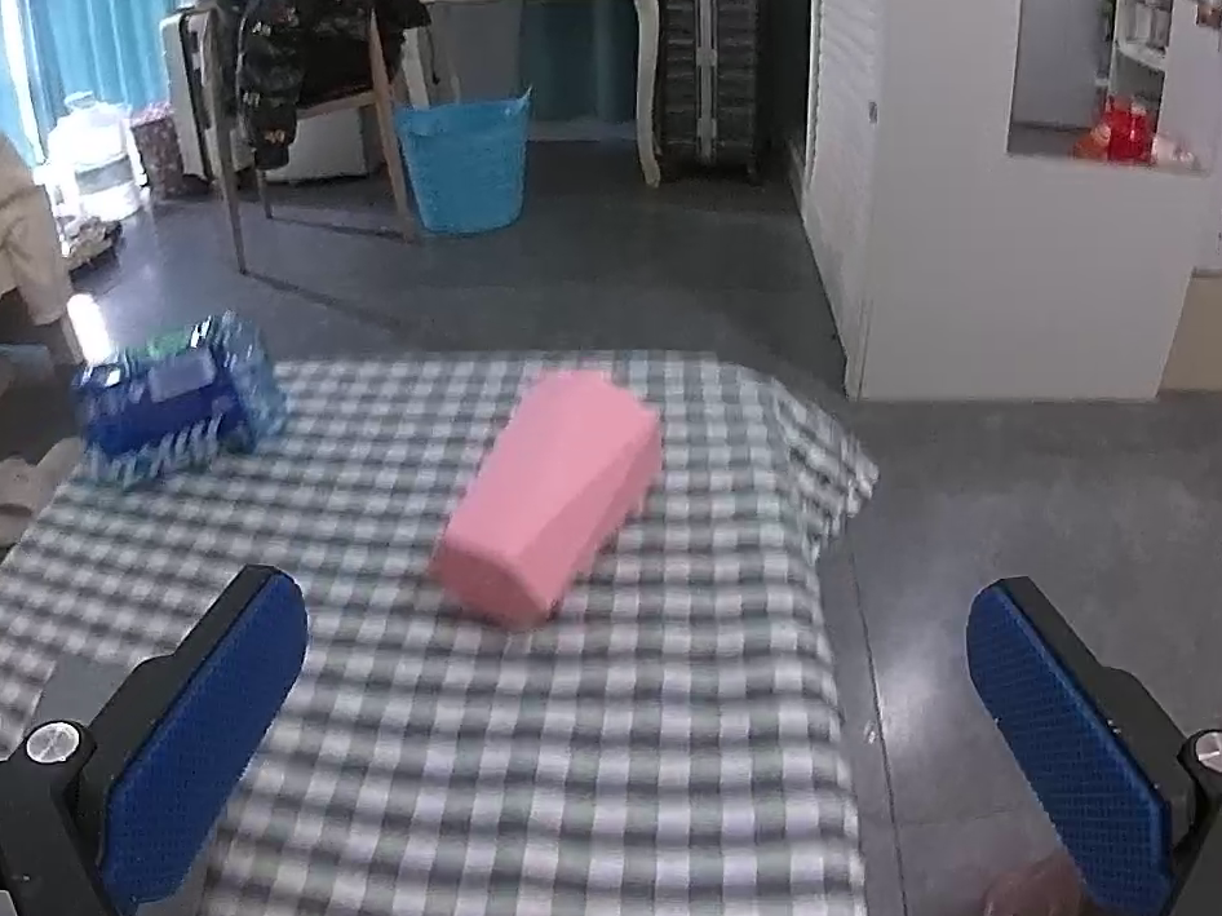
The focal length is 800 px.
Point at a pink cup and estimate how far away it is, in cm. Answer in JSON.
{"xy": [552, 520], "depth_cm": 28.4}
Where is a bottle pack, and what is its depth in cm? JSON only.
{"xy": [184, 399], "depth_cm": 35.2}
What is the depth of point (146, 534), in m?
0.334
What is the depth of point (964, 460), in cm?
117.1
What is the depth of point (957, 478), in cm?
113.2
